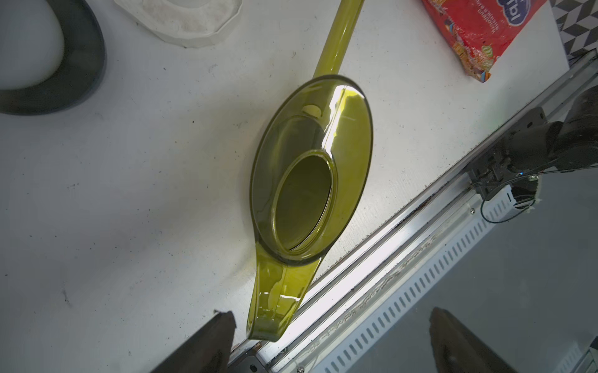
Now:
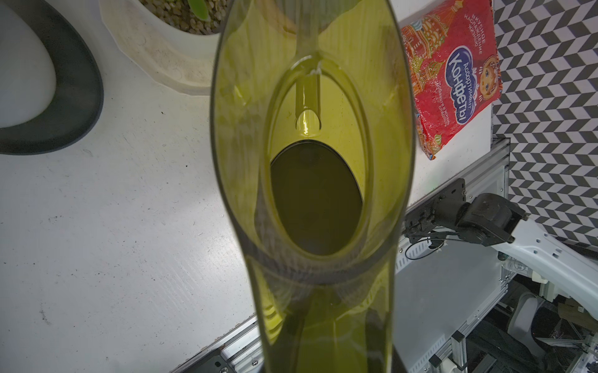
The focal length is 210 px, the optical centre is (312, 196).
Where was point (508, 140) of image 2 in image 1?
[593, 52]
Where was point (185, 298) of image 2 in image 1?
[208, 278]
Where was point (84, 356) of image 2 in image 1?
[105, 349]
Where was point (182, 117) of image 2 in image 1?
[183, 71]
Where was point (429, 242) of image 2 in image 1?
[512, 200]
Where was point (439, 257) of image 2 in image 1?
[536, 218]
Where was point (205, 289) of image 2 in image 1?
[229, 267]
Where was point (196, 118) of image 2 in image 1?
[197, 71]
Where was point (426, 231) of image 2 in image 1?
[504, 180]
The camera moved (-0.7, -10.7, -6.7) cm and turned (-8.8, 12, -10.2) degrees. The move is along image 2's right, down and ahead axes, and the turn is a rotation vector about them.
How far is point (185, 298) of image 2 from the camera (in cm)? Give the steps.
Same point in image 1: (208, 278)
Lens distortion: small, but non-square pixels can throw off triangulation
Depth by eye ≈ 29.4 cm
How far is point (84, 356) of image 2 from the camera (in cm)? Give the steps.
Same point in image 1: (105, 349)
Lens distortion: small, but non-square pixels can throw off triangulation
Depth by eye ≈ 25.6 cm
